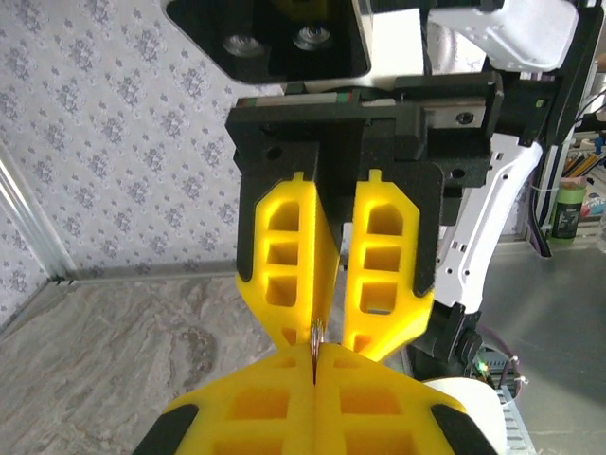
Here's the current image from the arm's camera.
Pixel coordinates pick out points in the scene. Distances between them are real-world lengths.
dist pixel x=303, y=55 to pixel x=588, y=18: 37.5 centimetres
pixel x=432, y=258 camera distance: 10.6 centimetres
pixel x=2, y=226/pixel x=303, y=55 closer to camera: pixel x=303, y=55
